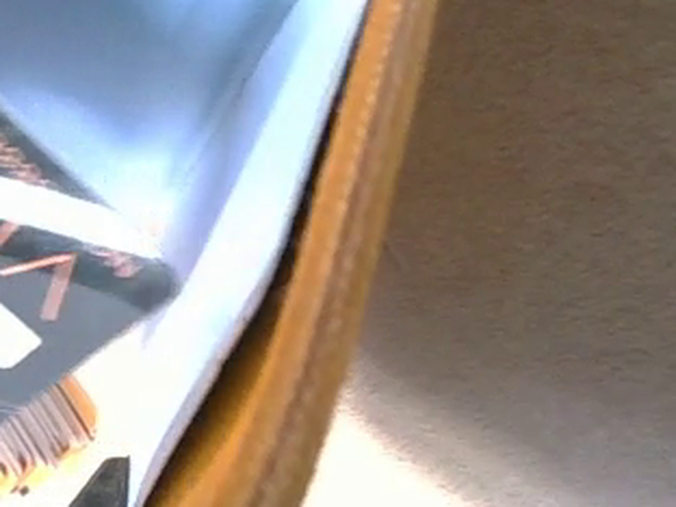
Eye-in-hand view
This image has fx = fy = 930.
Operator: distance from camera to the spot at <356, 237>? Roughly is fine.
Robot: 7 cm
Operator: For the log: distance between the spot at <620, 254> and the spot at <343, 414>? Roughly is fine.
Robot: 7 cm
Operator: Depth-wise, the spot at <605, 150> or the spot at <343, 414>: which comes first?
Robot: the spot at <605, 150>
